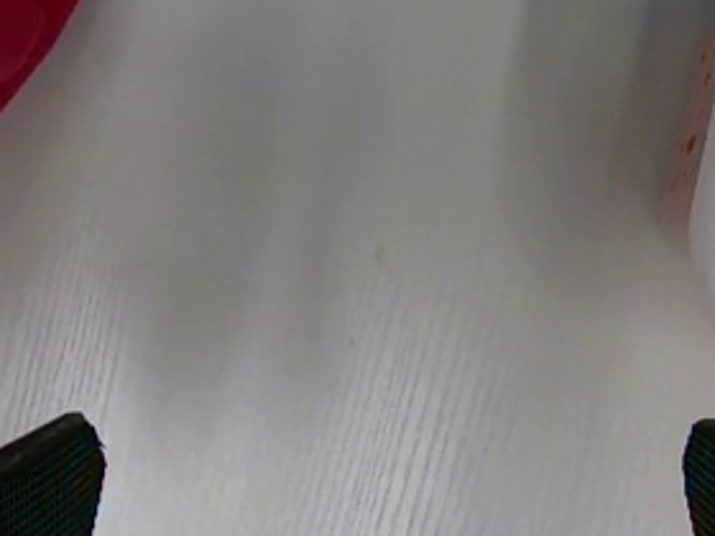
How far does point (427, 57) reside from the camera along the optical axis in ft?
1.04

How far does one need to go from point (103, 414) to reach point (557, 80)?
0.582ft

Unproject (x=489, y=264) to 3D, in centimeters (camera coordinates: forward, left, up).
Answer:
(32.1, -4.3, 0.1)

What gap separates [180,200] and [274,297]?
41mm

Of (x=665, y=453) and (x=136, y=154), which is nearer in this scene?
(x=136, y=154)

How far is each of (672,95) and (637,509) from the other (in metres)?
0.14

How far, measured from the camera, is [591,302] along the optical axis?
32.6cm

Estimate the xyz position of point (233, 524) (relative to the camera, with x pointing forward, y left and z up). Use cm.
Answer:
(31.2, 3.8, -8.1)

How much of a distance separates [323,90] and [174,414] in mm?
110

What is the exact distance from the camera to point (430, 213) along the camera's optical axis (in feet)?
1.04

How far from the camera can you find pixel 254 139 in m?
0.31

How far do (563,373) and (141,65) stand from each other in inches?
6.47

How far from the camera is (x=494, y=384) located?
32.3 centimetres

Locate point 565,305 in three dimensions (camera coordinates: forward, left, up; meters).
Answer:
(0.325, -0.069, -0.012)

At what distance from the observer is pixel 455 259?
320 mm

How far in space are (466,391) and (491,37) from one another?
0.11 m

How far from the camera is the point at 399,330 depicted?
318 millimetres

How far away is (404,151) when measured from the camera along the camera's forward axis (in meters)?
0.32

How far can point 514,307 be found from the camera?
0.32m
